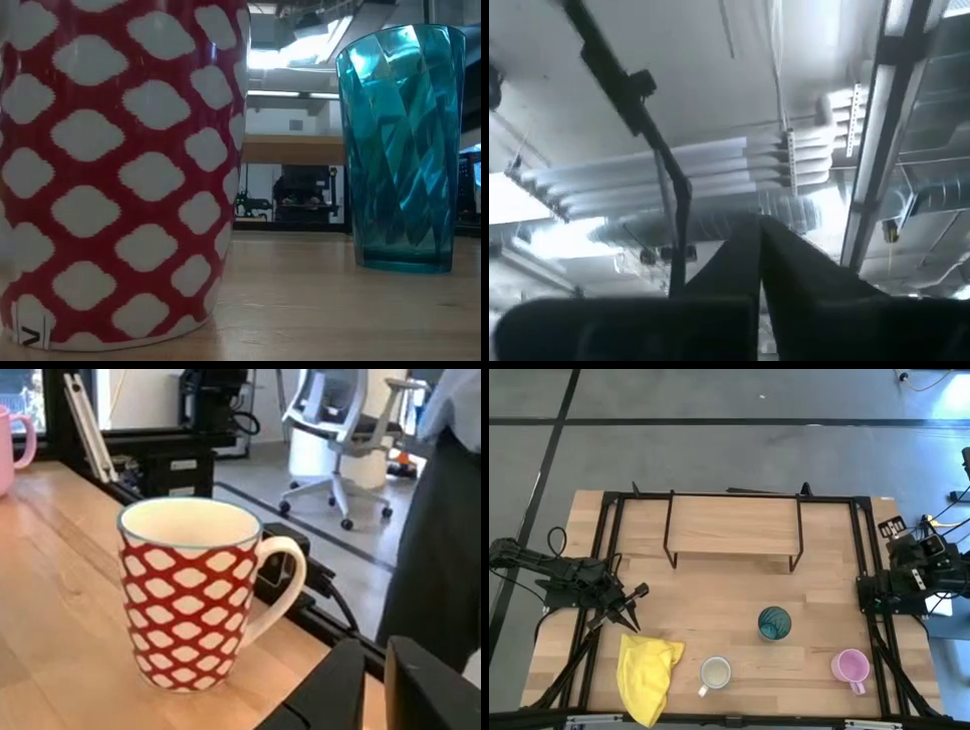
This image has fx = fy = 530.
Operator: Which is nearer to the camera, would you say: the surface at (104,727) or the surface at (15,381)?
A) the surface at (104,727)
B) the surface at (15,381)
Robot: A)
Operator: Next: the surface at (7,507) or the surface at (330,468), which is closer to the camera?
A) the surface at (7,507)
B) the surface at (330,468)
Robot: A)
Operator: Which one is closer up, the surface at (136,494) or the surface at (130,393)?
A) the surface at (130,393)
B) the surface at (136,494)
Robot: B)
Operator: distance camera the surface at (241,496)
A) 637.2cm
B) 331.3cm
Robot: B)
